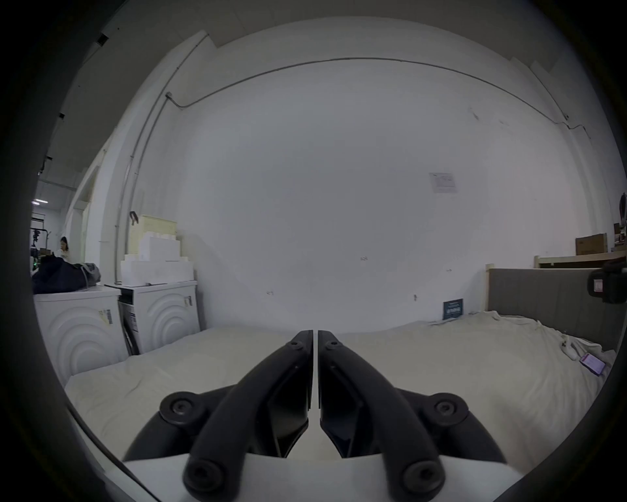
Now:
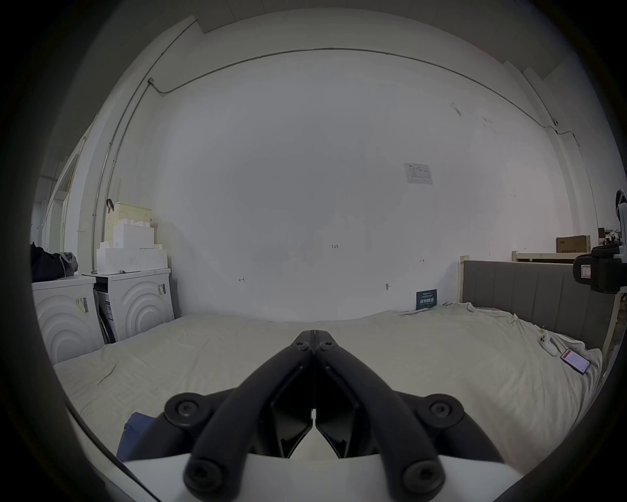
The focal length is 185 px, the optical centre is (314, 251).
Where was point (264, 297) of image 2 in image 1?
[293, 309]
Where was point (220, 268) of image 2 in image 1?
[248, 281]
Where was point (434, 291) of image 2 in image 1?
[460, 301]
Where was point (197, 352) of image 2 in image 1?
[228, 366]
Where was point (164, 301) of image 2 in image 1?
[190, 313]
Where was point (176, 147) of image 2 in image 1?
[199, 160]
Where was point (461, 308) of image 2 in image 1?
[487, 317]
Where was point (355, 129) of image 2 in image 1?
[378, 139]
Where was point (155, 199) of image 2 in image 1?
[179, 211]
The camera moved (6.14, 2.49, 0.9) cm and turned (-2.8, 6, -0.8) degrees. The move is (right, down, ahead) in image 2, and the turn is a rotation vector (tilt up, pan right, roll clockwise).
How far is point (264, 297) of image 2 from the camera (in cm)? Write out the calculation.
Match in image 1: (293, 309)
Lens distortion: small
Without the rotation = (293, 309) rotated by (2.8, -6, 0.8) degrees = (273, 300)
Shift in x = 273 - 264 = 9 px, too small to triangulate
Estimated depth ≈ 119.0 cm
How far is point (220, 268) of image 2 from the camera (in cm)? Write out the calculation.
Match in image 1: (248, 281)
Lens distortion: too large to triangulate
Estimated depth ≈ 121.3 cm
